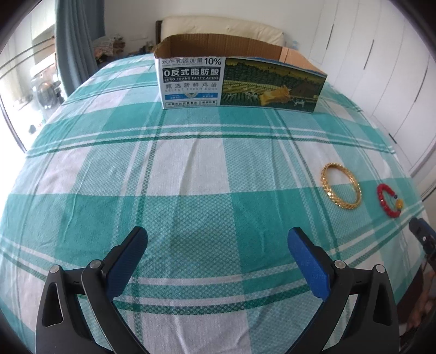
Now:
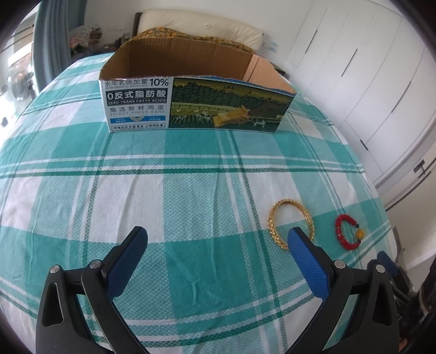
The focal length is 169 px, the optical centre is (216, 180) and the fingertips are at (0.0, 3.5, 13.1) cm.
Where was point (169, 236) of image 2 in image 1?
[234, 188]
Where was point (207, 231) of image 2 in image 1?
[270, 184]
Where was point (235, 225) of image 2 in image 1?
[293, 180]
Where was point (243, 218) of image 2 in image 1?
[300, 176]
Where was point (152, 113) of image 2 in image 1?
[206, 90]
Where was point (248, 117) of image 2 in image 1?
[289, 96]
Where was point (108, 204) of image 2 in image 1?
[169, 162]
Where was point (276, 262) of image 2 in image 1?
[333, 216]
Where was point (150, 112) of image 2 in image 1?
[204, 88]
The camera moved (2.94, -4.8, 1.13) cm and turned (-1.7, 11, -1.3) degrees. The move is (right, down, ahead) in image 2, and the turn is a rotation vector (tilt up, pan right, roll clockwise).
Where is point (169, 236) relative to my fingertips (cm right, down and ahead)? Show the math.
Same point in image 1: (234, 188)
Lens distortion: too large to triangulate
Estimated depth ≈ 14.2 cm
Right of the camera ≈ -4.2 cm
Down from the camera ≈ 5.1 cm
From the fingertips = (right, down, depth) - fingertips = (-4.2, 5.1, 14.2) - (0.0, 3.5, 13.1) = (-4.2, 1.6, 1.1) cm
Between the fingers? no
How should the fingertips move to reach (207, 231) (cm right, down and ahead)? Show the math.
Same point in image 1: (270, 184)
Lens distortion: small
Without the rotation = (270, 184) rotated by (1.7, -11, 1.3) degrees = (236, 180)
Shift in y = 180 - 231 = -51 px
Pixels from centre = 180 - 180 = 0 px
Depth = (focal length × move down - pixels from centre × move ahead) / shift = (169 × (-4.8) - 0 × 1.13) / (-51) = (-811.2 - 0) / (-51) = -811.2 / (-51) = 15.9 cm
Right of the camera = (x - centre x) × depth / focal length = (207 - 216) × 15.9 / 169 = -0.8 cm
Down from the camera = (y - centre y) × depth / focal length = (231 - 180) × 15.9 / 169 = 4.8 cm
From the fingertips = (right, down, depth) - fingertips = (-0.8, 4.8, 15.9) - (0.0, 3.5, 13.1) = (-0.8, 1.3, 2.8) cm
Between the fingers? no
